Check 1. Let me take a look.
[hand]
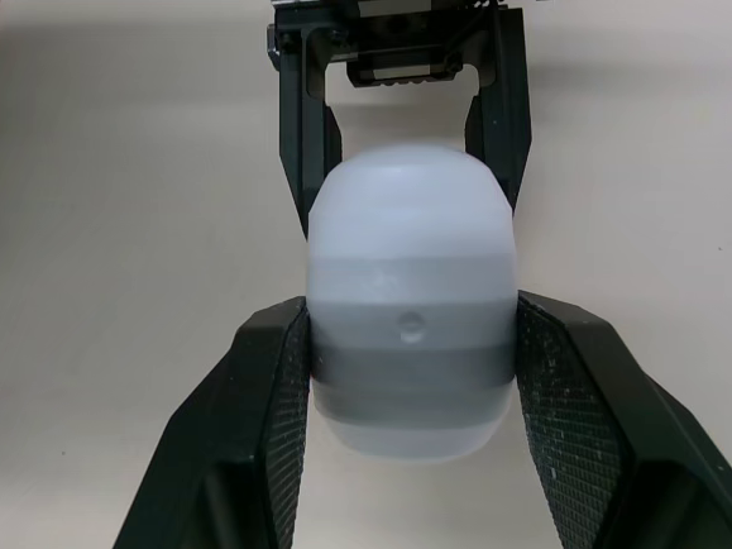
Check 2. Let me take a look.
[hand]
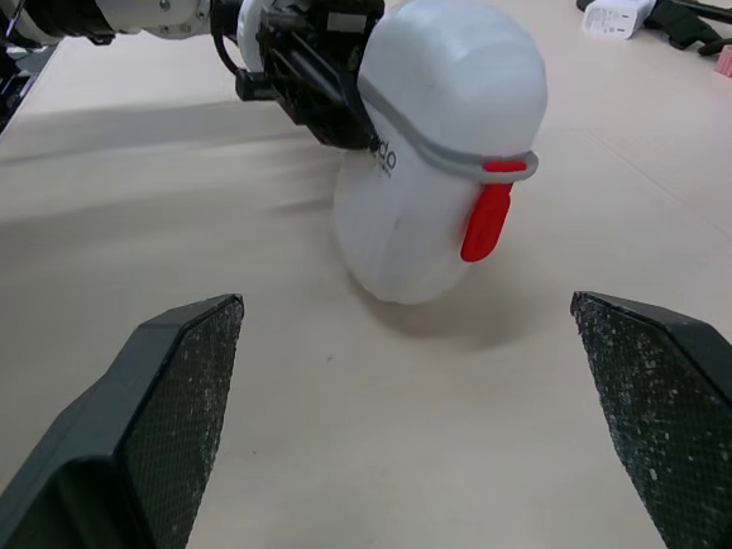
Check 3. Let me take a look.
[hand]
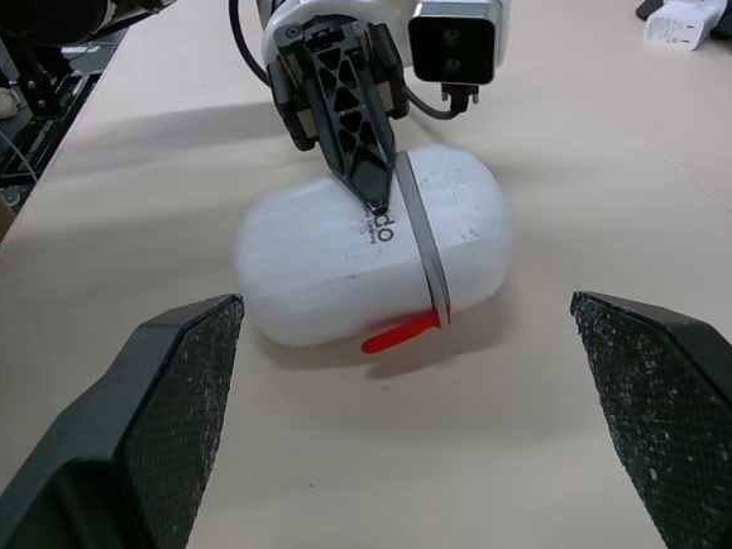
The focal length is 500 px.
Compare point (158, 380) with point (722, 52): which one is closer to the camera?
point (158, 380)

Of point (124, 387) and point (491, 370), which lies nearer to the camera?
point (124, 387)

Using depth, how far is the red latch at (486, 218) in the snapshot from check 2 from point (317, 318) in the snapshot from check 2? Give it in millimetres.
82 mm

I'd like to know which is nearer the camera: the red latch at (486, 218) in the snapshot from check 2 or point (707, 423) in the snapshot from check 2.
point (707, 423) in the snapshot from check 2

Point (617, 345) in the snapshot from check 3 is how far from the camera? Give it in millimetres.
87 mm

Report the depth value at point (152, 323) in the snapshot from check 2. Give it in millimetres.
77 mm

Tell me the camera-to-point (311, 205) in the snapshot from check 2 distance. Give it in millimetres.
266 mm

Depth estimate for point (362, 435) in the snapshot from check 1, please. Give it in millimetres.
93 mm

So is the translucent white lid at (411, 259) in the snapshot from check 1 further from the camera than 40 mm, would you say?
yes

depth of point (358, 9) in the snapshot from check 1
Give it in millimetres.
128 mm

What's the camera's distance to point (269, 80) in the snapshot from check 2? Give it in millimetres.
205 mm

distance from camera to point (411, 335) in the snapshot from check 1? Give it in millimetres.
87 mm

